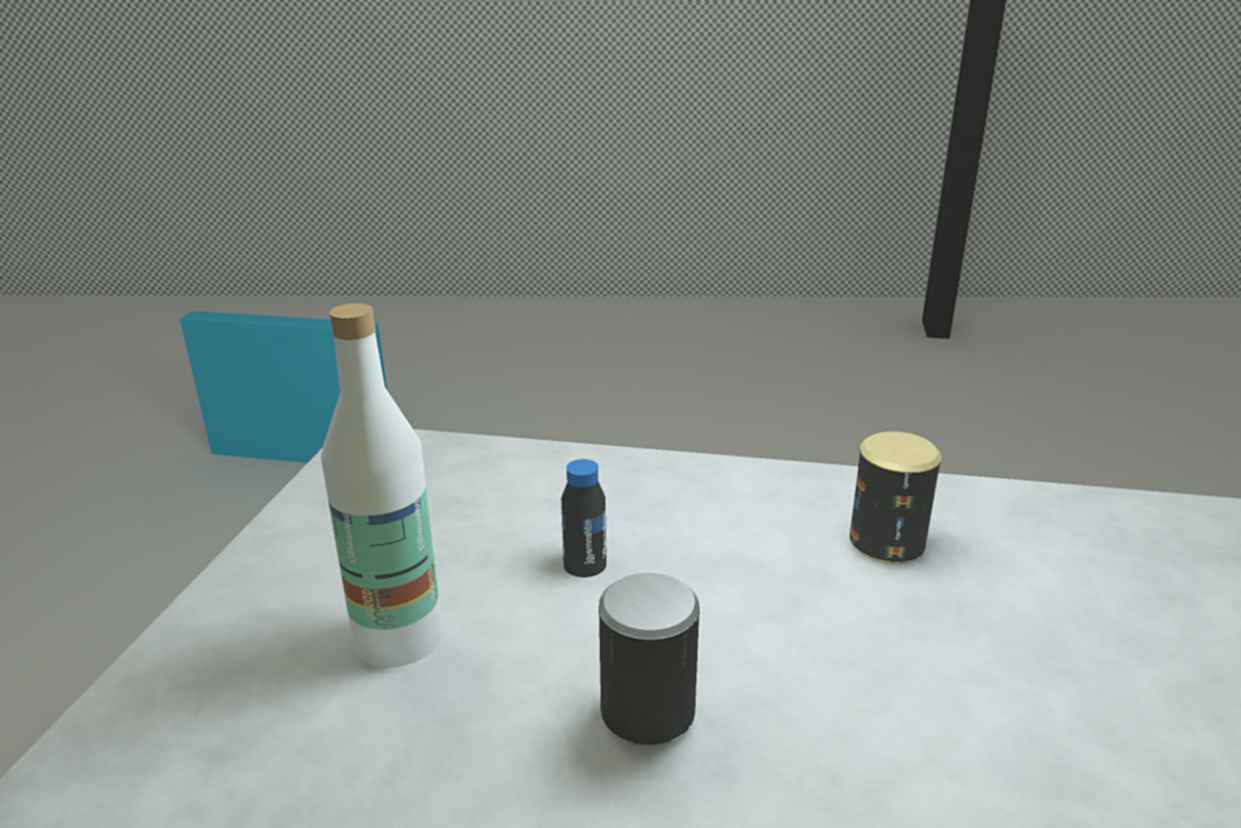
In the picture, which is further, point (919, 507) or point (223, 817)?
point (919, 507)

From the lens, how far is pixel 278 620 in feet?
2.703

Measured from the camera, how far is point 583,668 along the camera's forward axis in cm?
76.6

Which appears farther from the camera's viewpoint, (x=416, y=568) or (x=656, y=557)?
(x=656, y=557)

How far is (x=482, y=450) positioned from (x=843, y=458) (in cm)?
151.4

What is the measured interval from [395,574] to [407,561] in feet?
0.045

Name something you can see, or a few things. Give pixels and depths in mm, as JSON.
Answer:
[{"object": "bottle", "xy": [584, 520], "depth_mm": 847}]

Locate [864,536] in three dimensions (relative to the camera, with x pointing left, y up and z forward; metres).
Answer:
(-0.236, -0.119, 0.893)

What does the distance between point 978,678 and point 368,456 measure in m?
0.518

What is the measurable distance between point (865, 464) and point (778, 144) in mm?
2633

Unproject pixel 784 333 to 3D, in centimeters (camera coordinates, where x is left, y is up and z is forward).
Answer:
(-56.9, 28.0, 319.9)

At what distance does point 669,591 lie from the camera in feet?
2.232

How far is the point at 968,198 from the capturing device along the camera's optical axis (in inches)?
115.05

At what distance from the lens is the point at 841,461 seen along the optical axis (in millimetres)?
2401

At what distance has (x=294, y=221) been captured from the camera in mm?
3439

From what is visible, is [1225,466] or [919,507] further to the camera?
[1225,466]

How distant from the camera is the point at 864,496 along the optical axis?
87.9 cm

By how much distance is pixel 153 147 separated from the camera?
130.99 inches
